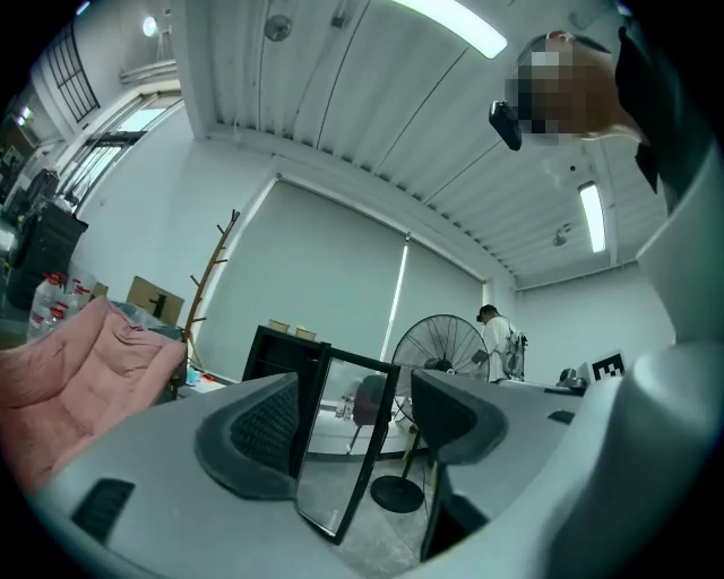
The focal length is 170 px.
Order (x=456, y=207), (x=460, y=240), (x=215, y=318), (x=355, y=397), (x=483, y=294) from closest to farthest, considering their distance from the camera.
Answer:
(x=355, y=397)
(x=215, y=318)
(x=456, y=207)
(x=460, y=240)
(x=483, y=294)

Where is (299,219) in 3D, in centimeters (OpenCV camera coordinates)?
(-61.3, -72.6, 164.7)

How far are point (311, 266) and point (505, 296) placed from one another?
3.196 m

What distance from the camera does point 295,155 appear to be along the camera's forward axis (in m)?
1.488

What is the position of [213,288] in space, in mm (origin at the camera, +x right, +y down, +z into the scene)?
(-1255, -7, 1217)

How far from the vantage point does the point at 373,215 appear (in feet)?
6.316

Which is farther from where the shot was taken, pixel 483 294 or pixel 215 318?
pixel 483 294

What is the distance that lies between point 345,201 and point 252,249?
44.27 inches

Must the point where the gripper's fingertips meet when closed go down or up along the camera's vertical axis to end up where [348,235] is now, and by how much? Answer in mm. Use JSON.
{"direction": "up", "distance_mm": 646}

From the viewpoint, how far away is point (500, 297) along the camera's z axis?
94.84 inches

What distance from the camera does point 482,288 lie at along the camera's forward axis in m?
2.534

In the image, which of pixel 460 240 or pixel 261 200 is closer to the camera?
pixel 261 200

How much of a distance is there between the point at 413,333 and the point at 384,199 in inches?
59.82

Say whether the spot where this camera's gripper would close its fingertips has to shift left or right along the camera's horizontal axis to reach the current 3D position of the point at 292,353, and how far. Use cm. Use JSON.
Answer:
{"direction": "left", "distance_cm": 35.8}

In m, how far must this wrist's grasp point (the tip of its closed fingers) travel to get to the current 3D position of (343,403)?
0.761

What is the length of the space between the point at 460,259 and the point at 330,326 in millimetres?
2055

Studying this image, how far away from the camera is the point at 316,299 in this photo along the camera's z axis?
1570 millimetres

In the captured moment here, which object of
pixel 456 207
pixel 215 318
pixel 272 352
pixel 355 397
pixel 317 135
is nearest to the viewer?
pixel 355 397

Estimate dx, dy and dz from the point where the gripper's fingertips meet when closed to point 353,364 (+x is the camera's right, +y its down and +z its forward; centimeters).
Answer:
(-3.0, 28.9, 63.0)

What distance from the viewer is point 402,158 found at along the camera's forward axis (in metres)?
1.480

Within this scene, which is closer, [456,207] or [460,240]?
[456,207]

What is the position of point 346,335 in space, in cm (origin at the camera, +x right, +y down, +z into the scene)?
(-11.3, 44.3, 161.6)

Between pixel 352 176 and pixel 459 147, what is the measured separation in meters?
1.133

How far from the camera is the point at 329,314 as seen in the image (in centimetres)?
159.1

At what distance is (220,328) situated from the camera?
1.205 metres

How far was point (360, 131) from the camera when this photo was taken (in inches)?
51.26

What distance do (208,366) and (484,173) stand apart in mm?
3170
